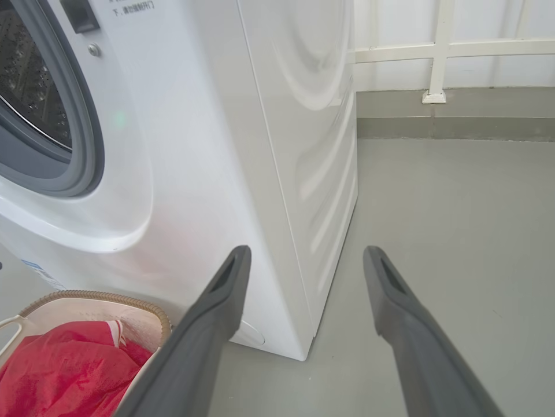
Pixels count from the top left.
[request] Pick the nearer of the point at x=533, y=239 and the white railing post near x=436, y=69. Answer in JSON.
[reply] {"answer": "point at x=533, y=239"}
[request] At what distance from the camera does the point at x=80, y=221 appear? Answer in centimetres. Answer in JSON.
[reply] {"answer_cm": 37.9}
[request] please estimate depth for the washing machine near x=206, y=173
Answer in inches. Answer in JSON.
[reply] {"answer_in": 8.1}
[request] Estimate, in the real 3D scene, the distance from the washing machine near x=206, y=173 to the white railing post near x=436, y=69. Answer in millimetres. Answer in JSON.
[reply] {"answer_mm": 806}
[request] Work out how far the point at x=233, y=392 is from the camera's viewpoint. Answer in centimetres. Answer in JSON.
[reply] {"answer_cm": 39.7}
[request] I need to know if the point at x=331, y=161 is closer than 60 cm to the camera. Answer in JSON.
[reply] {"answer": true}
